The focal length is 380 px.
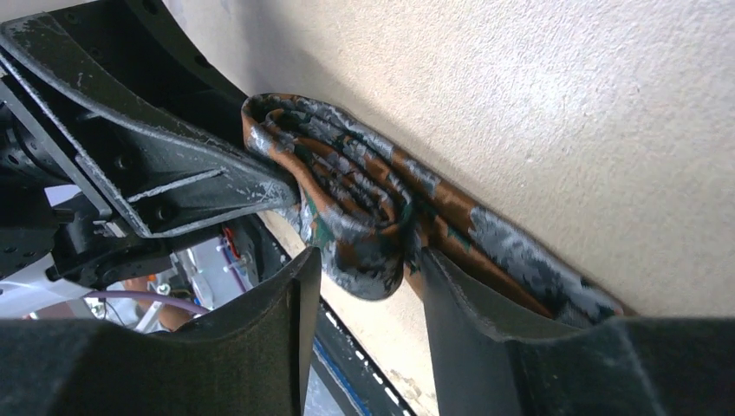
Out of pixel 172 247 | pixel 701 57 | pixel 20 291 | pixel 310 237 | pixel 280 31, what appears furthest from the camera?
pixel 172 247

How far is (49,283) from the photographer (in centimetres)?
30.9

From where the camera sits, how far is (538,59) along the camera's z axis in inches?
3.71

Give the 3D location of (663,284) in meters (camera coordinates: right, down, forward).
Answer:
(0.071, 0.017, 0.091)

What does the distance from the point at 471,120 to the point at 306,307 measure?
7.8 cm

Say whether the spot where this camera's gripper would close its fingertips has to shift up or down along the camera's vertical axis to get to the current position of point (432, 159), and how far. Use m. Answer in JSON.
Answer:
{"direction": "up", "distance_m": 0.035}

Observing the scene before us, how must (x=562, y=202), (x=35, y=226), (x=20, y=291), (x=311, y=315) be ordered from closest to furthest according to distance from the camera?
1. (x=562, y=202)
2. (x=311, y=315)
3. (x=35, y=226)
4. (x=20, y=291)

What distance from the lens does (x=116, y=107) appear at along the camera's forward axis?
149 millimetres

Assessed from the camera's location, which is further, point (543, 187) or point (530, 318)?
point (543, 187)

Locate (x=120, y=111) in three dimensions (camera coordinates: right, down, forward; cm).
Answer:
(-10.2, -4.1, 14.9)

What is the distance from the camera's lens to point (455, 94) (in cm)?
11.9

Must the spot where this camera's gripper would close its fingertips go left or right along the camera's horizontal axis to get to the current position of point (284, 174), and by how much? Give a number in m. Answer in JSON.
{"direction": "left", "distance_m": 0.037}

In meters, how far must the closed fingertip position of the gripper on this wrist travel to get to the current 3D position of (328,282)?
0.130

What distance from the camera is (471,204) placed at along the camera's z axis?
0.129 meters

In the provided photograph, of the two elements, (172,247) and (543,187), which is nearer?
(543,187)

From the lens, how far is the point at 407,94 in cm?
13.6

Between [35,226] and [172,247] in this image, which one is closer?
[35,226]

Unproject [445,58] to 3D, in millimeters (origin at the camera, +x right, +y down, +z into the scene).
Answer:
(22, -49, 117)

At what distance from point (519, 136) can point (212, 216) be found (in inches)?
5.55

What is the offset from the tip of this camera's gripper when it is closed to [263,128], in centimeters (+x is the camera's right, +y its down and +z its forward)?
(-4.6, -5.2, 1.1)

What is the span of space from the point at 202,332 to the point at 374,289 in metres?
0.085

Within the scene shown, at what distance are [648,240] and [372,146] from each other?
10.2 centimetres

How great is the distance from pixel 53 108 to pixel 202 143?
5.7cm

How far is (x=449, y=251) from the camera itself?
13.7 centimetres

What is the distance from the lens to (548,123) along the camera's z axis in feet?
0.324

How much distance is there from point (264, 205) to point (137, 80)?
92 millimetres

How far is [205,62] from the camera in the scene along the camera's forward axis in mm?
194
